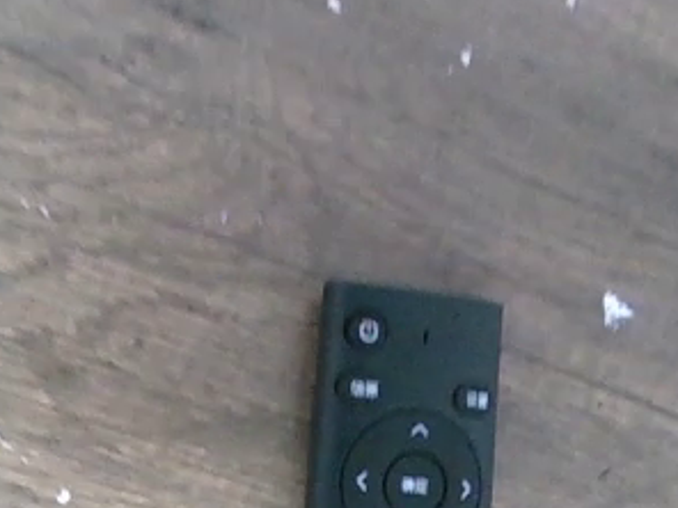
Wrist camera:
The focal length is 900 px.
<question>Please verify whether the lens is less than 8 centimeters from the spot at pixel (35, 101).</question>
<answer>no</answer>
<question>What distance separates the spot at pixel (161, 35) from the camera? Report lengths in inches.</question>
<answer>7.6 inches</answer>
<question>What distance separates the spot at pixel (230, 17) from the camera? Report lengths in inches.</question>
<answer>7.8 inches</answer>
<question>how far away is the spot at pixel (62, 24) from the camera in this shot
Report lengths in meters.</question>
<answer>0.186 meters</answer>
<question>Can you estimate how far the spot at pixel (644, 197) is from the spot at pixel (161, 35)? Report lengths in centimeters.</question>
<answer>12.0 centimeters</answer>
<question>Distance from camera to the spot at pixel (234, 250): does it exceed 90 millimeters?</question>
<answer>yes</answer>
